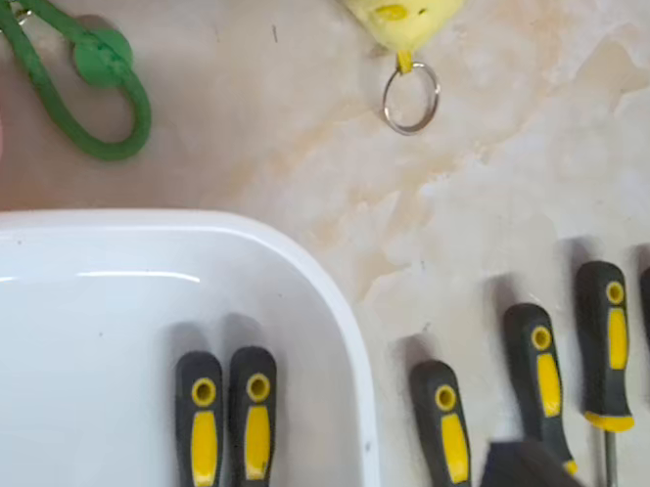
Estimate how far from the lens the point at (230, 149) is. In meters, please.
0.257 meters

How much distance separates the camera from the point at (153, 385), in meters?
0.243 meters

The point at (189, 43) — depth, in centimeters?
25.0 centimeters

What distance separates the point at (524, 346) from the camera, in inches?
11.4 inches

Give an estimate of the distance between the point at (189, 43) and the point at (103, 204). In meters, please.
0.069 meters

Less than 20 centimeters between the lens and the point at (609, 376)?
no

